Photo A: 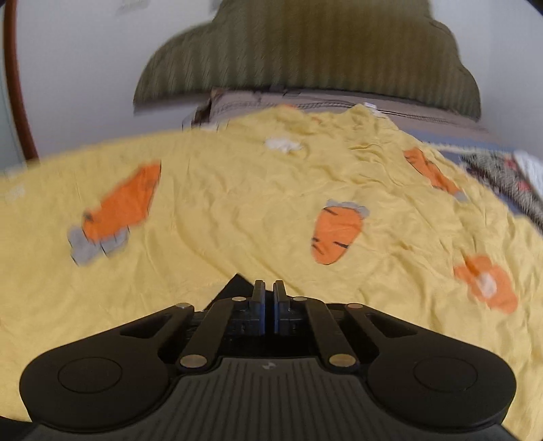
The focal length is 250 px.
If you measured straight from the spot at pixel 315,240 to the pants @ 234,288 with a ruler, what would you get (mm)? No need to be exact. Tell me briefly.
approx 96mm
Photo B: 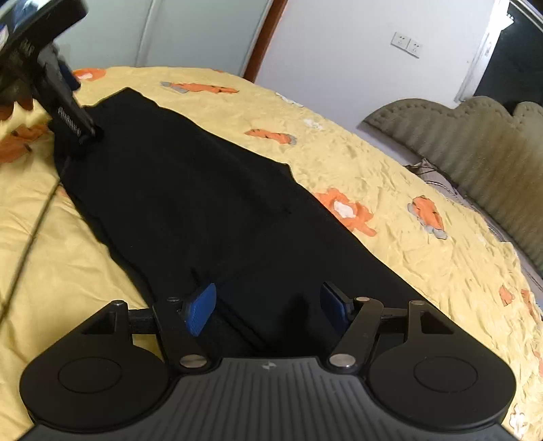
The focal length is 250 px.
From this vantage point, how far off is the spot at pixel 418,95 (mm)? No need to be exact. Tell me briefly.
It's about 1055mm away.
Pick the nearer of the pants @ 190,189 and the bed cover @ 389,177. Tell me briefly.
Going with the pants.
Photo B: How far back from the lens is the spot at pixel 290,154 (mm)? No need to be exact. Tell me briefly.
It's about 391mm away.
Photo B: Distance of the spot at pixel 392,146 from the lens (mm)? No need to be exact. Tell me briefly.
1245mm from the camera.
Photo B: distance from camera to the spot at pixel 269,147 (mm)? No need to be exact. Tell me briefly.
379mm, roughly.
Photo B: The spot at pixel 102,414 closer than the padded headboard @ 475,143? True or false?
True.
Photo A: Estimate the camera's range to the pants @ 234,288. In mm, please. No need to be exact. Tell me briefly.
About 198mm.
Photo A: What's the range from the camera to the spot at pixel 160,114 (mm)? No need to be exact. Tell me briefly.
Somewhere near 1053mm.
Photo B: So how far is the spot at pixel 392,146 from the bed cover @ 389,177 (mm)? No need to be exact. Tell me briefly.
It comes to 899mm.
